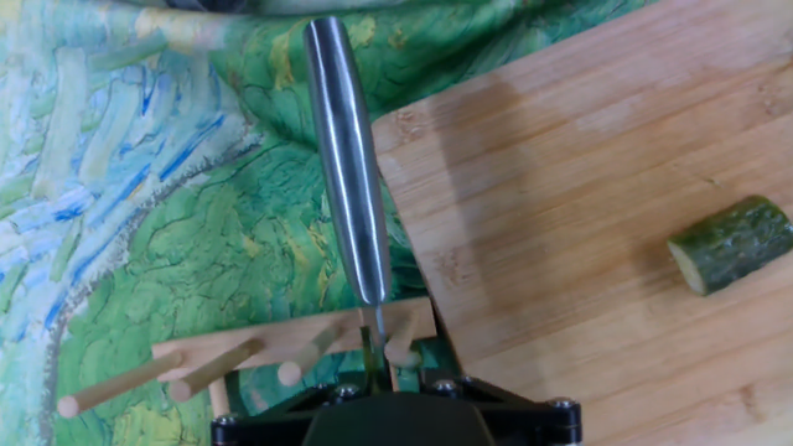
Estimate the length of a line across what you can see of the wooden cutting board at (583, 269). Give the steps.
True size ≈ 19.3 cm
Edge pixels: (583, 34), (583, 404)
Size in pixels = 404 − 34 = 370 px
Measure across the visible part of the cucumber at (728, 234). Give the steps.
True size ≈ 3.2 cm
Edge pixels: (717, 213), (749, 271)
Size in pixels = √((749 − 717)² + (271 − 213)²) = 66 px
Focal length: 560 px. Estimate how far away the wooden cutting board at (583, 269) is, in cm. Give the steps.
Depth = focal length × true size / size in pixels = 560 × 19.3 / 370 = 29.2 cm
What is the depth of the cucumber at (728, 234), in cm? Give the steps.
Depth = focal length × true size / size in pixels = 560 × 3.2 / 66 = 27.2 cm
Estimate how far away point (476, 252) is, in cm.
29.6
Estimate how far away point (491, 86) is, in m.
0.29
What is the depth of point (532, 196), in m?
0.29
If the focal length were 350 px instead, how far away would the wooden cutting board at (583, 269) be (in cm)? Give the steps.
Depth = focal length × true size / size in pixels = 350 × 19.3 / 370 = 18.3 cm
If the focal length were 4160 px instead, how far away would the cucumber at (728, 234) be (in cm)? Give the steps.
Depth = focal length × true size / size in pixels = 4160 × 3.2 / 66 = 201.7 cm
